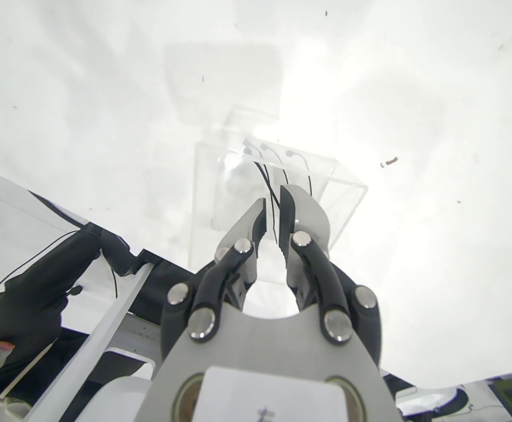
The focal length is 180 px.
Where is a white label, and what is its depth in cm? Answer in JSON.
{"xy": [232, 395], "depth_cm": 4.2}
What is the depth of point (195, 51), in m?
0.102
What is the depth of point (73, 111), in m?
0.117
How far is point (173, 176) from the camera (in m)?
0.140
